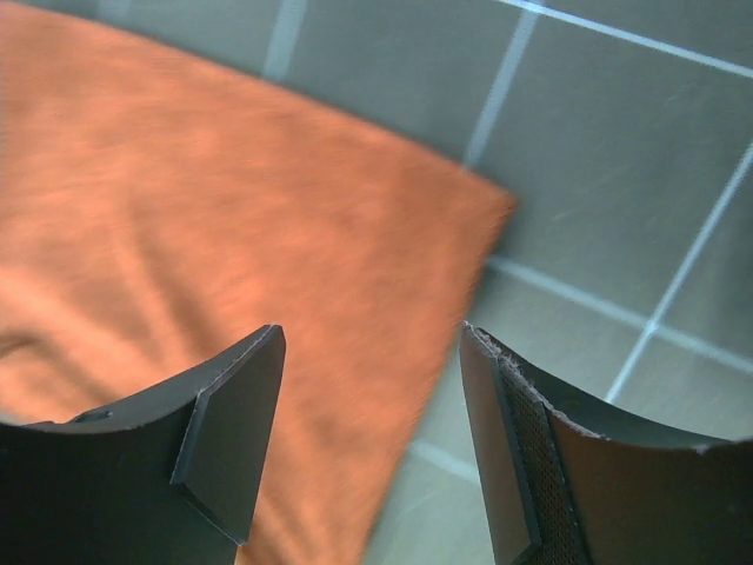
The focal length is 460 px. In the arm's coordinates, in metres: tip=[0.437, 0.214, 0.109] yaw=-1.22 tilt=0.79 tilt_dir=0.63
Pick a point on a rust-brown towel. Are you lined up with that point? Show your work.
Rust-brown towel: pixel (190, 205)
Spot straight below the gripper: (419, 296)
Error right in the image ≈ -0.132 m
Error up in the image ≈ 0.047 m
Image right, in the arm's axes = (cos(yaw), sin(yaw)) = (cos(-1.22), sin(-1.22)) = (0.344, -0.939)
Image up, in the arm's axes = (-sin(yaw), cos(yaw)) = (0.939, 0.344)
Move = error right × image right + error up × image up = -0.132 × (0.344, -0.939) + 0.047 × (0.939, 0.344) = (-0.001, 0.140) m
Target = tip + move = (0.437, 0.214) + (-0.001, 0.140) = (0.436, 0.354) m
Distance to move = √((-0.001)² + 0.140²) = 0.140 m
Lined up (within 0.02 m)? 0.140 ≥ 0.02, so no
